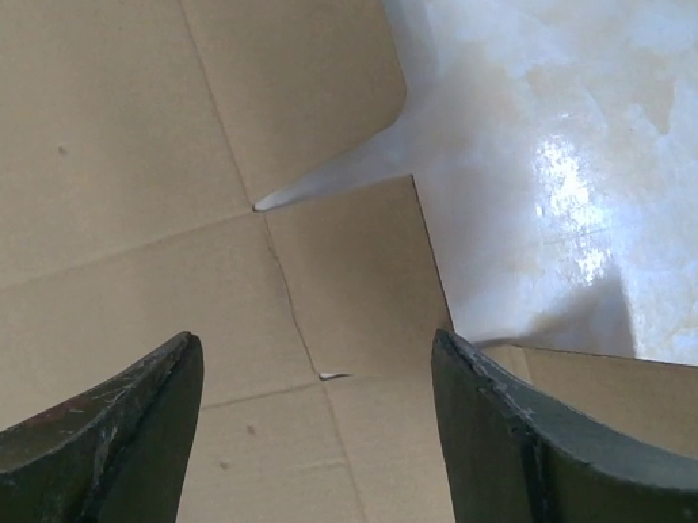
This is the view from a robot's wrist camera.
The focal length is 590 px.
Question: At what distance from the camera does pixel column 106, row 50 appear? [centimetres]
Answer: Pixel column 106, row 50 sits about 18.3 centimetres away.

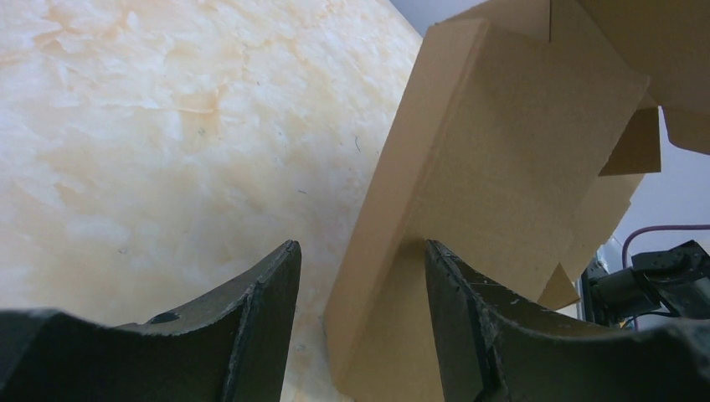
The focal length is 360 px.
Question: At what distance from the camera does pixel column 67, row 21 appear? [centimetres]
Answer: Pixel column 67, row 21 sits about 22.9 centimetres away.

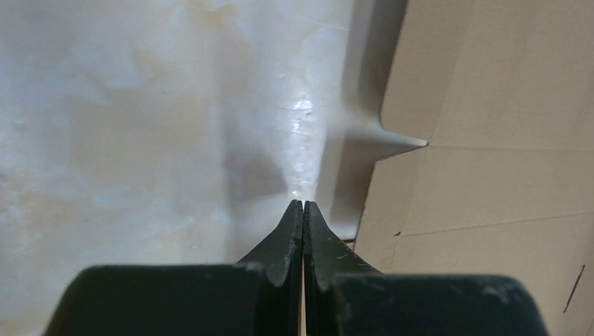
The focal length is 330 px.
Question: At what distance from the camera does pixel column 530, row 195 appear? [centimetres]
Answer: Pixel column 530, row 195 sits about 23.7 centimetres away.

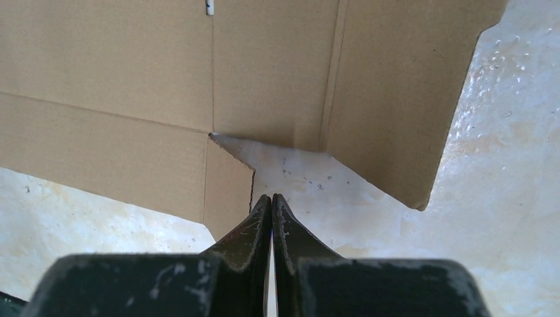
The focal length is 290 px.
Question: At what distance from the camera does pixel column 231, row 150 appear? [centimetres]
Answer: Pixel column 231, row 150 sits about 16.1 centimetres away.

